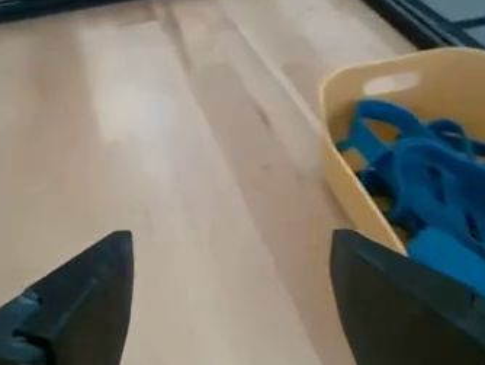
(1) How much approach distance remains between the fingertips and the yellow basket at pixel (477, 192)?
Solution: 17 centimeters
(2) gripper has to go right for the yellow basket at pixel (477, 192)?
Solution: Yes
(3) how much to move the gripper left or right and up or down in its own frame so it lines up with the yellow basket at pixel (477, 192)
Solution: 17 centimeters to the right, 6 centimeters down
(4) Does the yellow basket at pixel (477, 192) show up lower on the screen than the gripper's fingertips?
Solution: No
